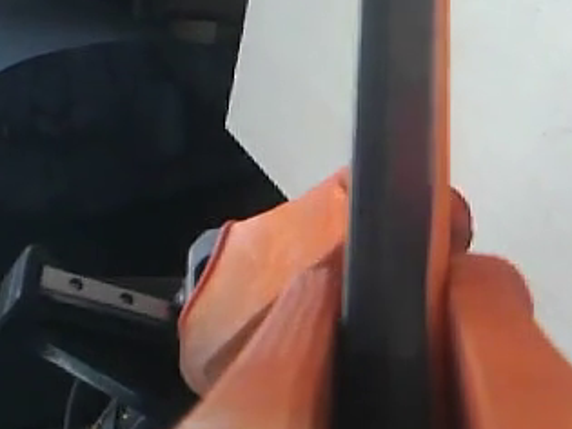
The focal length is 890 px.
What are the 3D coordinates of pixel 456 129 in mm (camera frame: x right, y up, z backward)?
(108, 51, -563)

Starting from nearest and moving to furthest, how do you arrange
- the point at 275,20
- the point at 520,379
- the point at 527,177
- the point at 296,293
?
the point at 520,379 < the point at 296,293 < the point at 527,177 < the point at 275,20

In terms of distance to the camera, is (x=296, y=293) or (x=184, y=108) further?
(x=184, y=108)

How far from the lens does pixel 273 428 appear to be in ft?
0.274

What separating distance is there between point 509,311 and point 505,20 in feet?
1.458

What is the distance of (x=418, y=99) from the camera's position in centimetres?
10.1

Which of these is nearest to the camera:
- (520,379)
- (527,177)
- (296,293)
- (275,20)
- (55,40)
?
(520,379)

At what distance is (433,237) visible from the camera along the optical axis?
0.321ft

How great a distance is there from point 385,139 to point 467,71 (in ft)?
1.543

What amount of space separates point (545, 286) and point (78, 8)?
6.017 ft

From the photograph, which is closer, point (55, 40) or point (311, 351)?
point (311, 351)

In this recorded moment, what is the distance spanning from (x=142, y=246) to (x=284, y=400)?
3.929 feet

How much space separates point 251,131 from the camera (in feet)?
2.879

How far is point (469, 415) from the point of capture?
9.1cm

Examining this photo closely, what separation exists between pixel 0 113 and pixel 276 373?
1208 mm

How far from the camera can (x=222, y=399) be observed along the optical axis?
9.0 centimetres

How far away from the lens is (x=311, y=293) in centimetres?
10.9

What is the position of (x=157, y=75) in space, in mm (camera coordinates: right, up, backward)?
(-175, 188, -1259)

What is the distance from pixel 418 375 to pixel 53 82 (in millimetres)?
1218

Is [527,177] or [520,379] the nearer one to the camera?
[520,379]

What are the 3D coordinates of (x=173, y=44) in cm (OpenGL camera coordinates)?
(-16.4, 24.6, -134.2)

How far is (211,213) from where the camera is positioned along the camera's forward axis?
1269 millimetres

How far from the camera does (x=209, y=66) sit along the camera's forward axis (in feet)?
4.206
